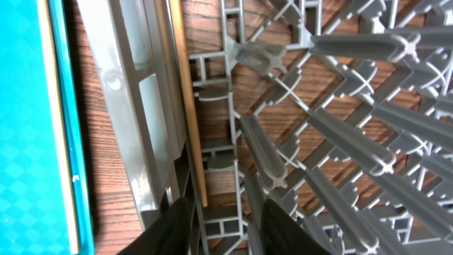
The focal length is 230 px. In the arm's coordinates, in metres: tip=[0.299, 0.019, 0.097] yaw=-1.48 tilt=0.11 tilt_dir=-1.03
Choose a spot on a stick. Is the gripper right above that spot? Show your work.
Stick: at (49, 62)
Going straight down, the gripper lands at: (212, 125)
Gap right in the picture ≈ -0.113 m
Gap up in the picture ≈ 0.049 m
Picture right, in the arm's axes = (cos(yaw), sin(yaw)) = (cos(-1.48), sin(-1.48)) = (0.091, -0.996)
Picture up, in the arm's axes = (-sin(yaw), cos(yaw)) = (0.996, 0.091)
Move = gap right * picture right + gap up * picture up = -0.113 * (0.091, -0.996) + 0.049 * (0.996, 0.091) = (0.039, 0.117) m
Target = tip + move = (0.299, 0.019) + (0.039, 0.117) = (0.338, 0.136) m
Length of the move = sqrt(0.039^2 + 0.117^2) = 0.123 m
Lined up (within 0.02 m)? 0.123 >= 0.02, so no
